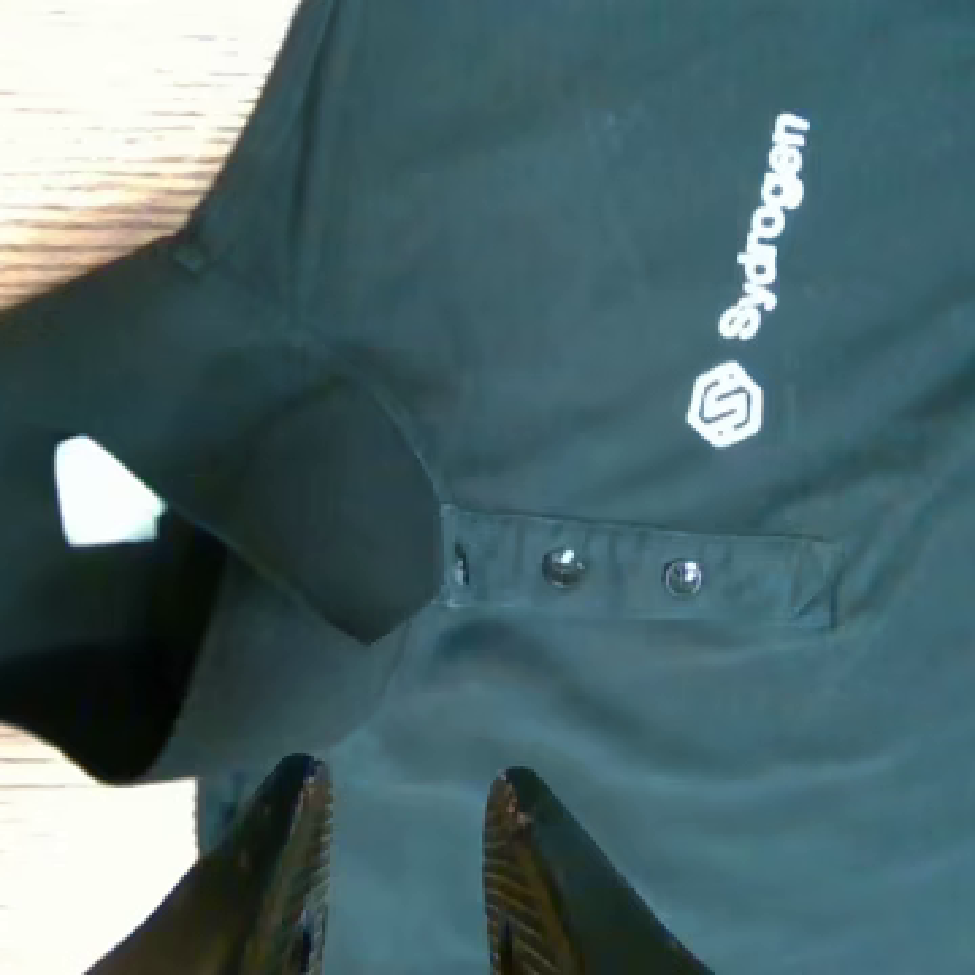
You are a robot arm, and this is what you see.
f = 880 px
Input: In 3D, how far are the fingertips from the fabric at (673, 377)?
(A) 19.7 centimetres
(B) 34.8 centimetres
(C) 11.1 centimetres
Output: A
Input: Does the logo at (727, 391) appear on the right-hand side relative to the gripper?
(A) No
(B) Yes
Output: B
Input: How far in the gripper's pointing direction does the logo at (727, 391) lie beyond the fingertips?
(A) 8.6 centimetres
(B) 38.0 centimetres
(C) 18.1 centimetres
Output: C
